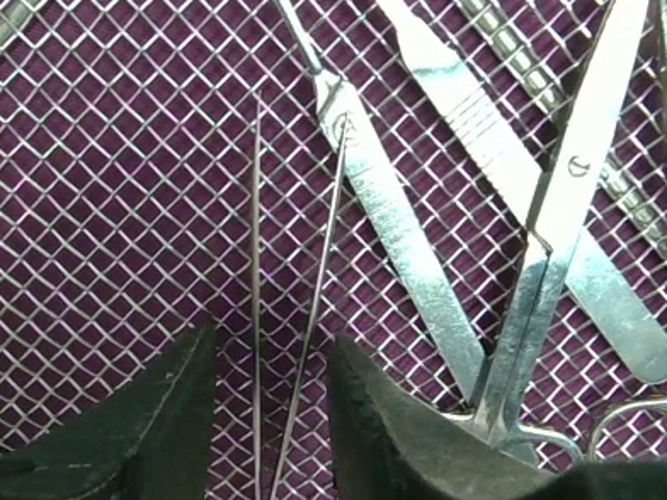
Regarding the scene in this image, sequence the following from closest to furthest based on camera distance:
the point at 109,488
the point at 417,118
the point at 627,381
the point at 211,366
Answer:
the point at 109,488
the point at 211,366
the point at 417,118
the point at 627,381

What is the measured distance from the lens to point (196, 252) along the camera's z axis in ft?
0.468

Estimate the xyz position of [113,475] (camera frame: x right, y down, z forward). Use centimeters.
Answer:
(-2.3, 2.4, 6.8)

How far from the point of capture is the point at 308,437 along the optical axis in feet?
0.525

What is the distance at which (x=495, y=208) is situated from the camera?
0.477 ft

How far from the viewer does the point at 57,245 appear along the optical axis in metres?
0.139

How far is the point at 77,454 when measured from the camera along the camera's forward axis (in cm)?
7.6

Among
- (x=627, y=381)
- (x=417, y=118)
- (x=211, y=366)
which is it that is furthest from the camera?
(x=627, y=381)

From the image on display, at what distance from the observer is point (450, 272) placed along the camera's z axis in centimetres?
15.0

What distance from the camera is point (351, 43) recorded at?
0.131m

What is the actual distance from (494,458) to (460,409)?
0.264ft

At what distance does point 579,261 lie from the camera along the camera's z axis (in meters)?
0.149

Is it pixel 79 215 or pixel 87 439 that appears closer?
pixel 87 439

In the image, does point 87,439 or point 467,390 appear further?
point 467,390

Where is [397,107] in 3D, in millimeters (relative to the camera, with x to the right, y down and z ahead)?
(13, -29, 137)

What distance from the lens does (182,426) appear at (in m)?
0.088

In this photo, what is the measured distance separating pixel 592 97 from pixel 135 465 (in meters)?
0.111

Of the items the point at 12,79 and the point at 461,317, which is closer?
the point at 12,79

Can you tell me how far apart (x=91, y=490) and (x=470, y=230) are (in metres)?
0.105

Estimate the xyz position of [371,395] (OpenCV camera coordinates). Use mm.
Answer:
(6, 22, 103)

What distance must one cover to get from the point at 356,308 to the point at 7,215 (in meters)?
0.078

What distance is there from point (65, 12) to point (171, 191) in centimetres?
4.0

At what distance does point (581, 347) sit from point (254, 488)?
8.5 cm
